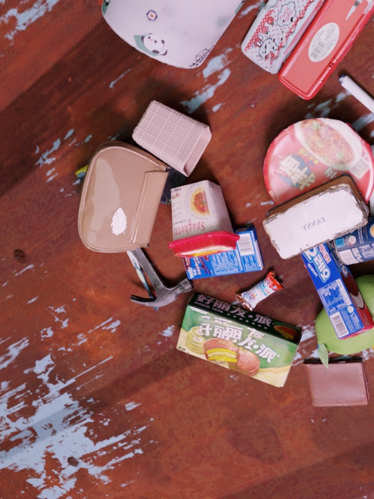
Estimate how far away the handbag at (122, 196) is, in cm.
118.1
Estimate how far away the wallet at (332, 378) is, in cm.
130.4
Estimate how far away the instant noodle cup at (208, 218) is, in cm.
117.6
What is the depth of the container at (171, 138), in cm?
113.3
